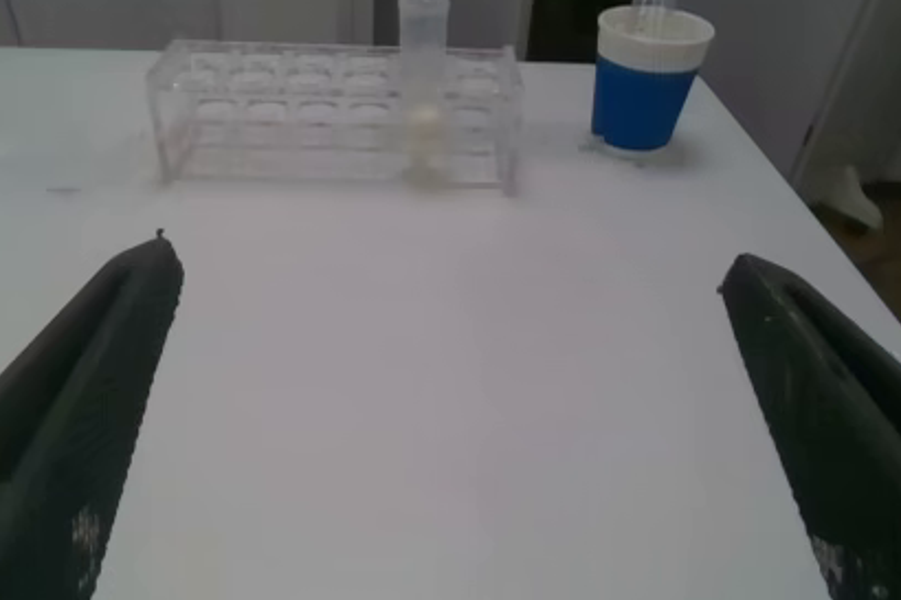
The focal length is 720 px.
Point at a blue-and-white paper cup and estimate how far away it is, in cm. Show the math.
Position in the image: (649, 64)
Edges: (597, 77), (691, 83)
Size in the image = √((691 - 597)² + (83 - 77)²) = 94 px
Real size ≈ 6.4 cm
Depth = focal length × real size / size in the image = 720 × 6.4 / 94 = 49.0 cm
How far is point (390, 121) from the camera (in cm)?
46.5
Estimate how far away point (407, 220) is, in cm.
45.4
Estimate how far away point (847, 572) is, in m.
0.083
